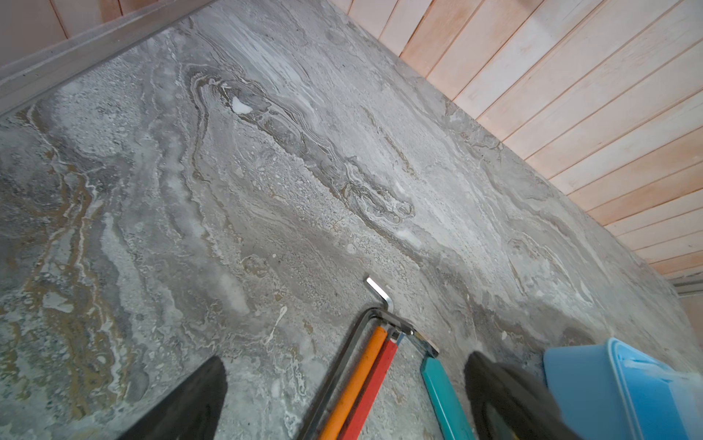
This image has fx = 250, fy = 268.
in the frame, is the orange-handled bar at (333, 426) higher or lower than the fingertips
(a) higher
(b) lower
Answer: b
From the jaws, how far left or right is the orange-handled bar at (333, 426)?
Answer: left: 0.7 cm
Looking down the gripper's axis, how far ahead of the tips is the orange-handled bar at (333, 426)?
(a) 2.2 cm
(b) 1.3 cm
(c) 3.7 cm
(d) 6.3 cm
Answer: c
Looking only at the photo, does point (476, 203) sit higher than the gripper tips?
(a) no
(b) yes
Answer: b
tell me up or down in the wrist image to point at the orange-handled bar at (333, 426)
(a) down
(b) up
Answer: a
